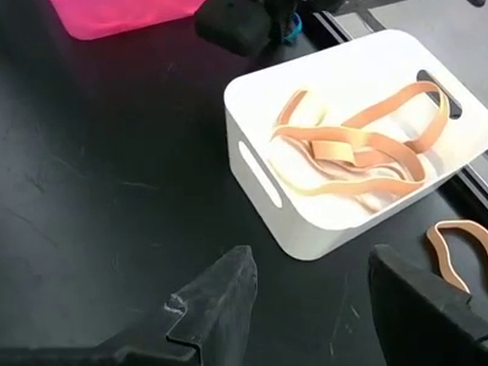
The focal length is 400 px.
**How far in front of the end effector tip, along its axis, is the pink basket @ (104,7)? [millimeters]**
It's 351 millimeters.

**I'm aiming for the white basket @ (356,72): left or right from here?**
For the white basket @ (356,72), it's right.

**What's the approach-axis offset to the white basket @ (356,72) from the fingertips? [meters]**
That'd be 0.278 meters.

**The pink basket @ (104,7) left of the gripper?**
yes

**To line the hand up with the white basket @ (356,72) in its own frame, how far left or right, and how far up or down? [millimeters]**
It's 59 millimeters right and 37 millimeters up in the gripper's frame.

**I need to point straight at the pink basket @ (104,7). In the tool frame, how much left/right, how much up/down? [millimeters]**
The sideways and vertical offset from the gripper's axis to the pink basket @ (104,7) is 191 millimeters left and 98 millimeters up.

